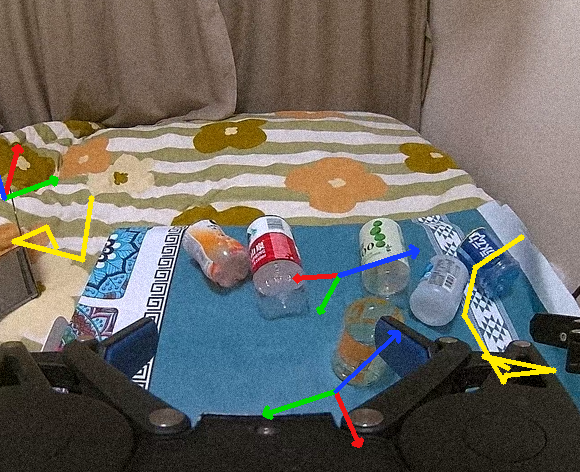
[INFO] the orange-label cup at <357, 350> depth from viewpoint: 28.8cm
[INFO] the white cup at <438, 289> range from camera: 35.7cm
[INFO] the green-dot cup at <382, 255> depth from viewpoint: 39.4cm
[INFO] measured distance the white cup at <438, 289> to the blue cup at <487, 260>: 11.1cm
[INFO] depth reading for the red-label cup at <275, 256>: 38.9cm
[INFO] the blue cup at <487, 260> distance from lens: 40.2cm
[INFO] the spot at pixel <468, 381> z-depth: 8.8cm
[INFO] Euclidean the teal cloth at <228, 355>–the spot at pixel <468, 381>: 30.7cm
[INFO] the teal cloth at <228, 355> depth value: 35.5cm
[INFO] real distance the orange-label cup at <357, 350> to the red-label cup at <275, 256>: 15.0cm
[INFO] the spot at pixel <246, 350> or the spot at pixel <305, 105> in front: The spot at pixel <246, 350>
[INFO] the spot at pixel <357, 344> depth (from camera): 28.5cm
